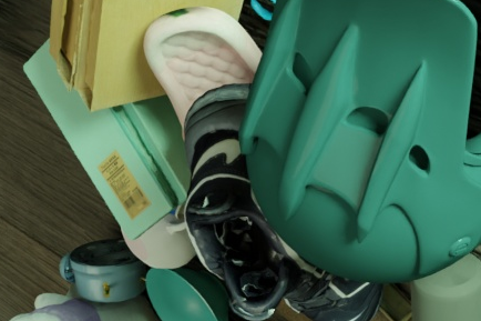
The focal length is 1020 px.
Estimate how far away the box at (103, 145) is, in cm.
90.1
